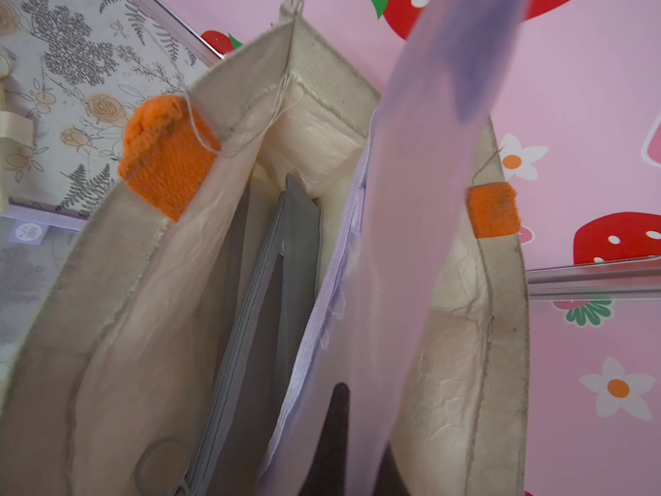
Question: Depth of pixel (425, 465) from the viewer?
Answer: ~7.5 inches

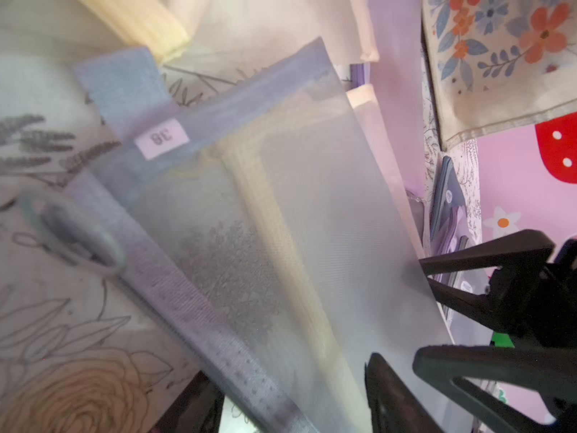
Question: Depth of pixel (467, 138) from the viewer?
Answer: ~12.2 inches

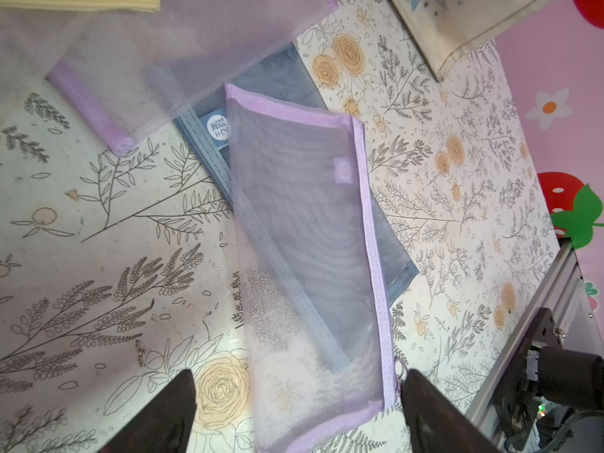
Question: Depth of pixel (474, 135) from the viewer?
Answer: ~13.8 inches

